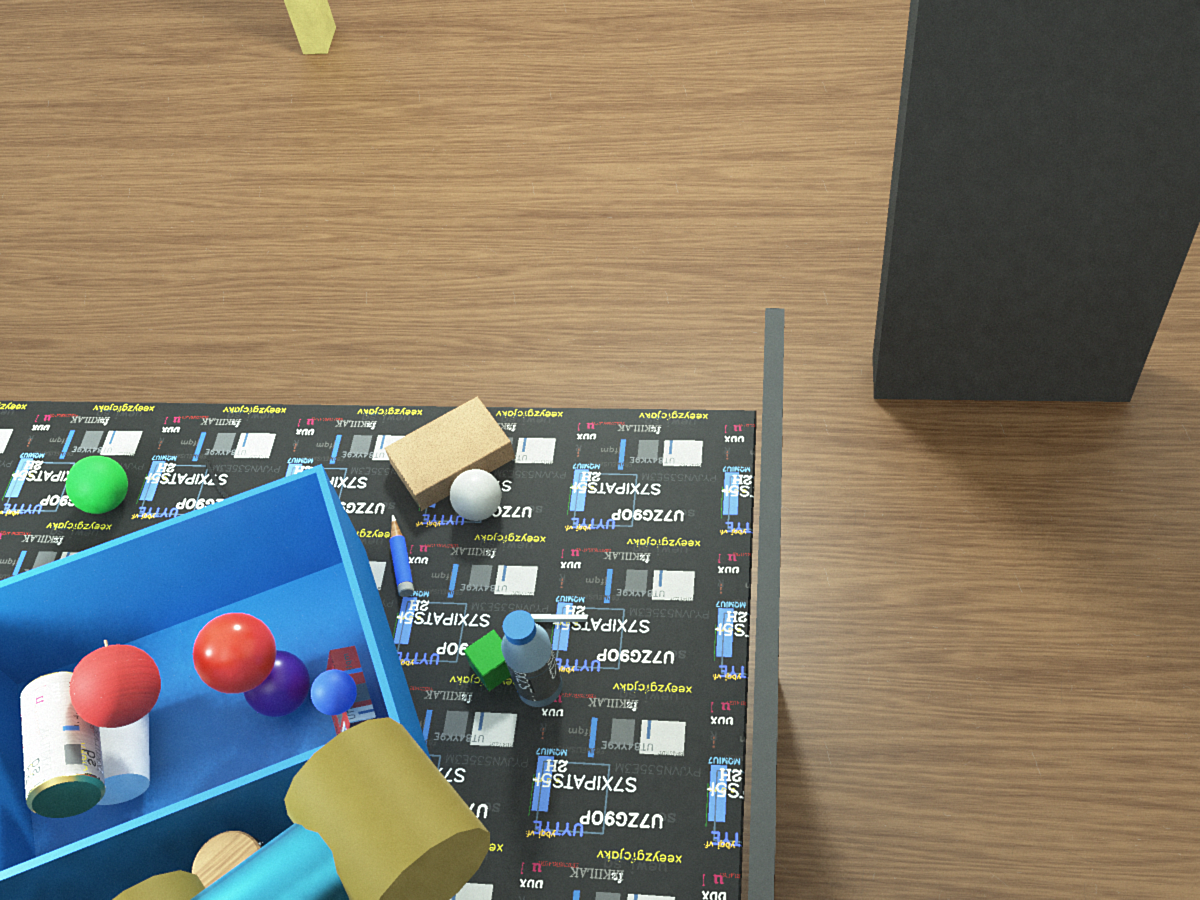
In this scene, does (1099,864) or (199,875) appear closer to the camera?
(199,875)

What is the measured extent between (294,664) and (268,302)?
1548 mm

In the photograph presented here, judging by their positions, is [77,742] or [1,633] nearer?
[77,742]

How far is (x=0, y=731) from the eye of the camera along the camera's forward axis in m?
1.280

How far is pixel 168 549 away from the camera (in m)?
1.285

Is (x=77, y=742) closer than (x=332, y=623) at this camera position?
Yes

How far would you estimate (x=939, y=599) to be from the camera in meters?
2.130

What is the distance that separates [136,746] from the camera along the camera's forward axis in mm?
1246

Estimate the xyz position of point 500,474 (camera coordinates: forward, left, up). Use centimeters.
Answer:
(145.8, 11.4, -2.8)

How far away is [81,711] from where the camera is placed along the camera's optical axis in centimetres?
115.6

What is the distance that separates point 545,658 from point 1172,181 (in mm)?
1257

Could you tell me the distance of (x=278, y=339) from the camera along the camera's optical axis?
2623mm

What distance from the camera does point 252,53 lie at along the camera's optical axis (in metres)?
3.179

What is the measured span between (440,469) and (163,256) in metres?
1.638

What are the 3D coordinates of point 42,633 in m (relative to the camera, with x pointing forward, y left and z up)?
(1.316, 0.575, -0.189)

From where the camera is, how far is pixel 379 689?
1317 millimetres

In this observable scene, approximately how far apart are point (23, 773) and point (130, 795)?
13.1cm
